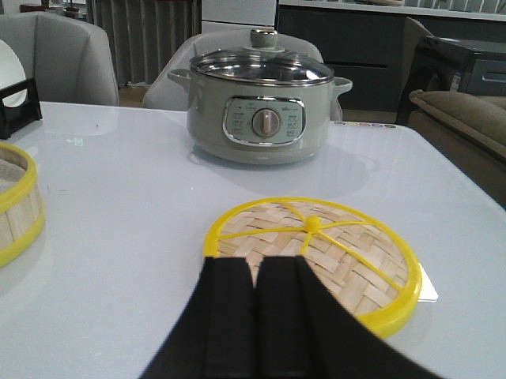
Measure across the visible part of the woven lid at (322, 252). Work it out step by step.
Physical span ~ 21.5 cm
Opposite edges: (228, 212), (418, 294)
Span in the image = sqrt((418 - 228)**2 + (294 - 212)**2) = 207 px
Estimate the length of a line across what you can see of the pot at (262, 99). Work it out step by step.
Physical span ~ 26.0 cm
Opposite edges: (190, 135), (332, 69)
Span in the image = sqrt((332 - 190)**2 + (135 - 69)**2) = 157 px
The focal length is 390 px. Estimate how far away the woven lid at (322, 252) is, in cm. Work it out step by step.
Depth = focal length * physical span / span in the image = 390 * 21.5 / 207 = 40.5 cm
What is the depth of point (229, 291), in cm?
9.7
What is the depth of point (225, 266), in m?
0.108
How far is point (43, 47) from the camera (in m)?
0.988
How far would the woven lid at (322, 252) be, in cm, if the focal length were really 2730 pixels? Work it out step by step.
Depth = focal length * physical span / span in the image = 2730 * 21.5 / 207 = 283.6 cm
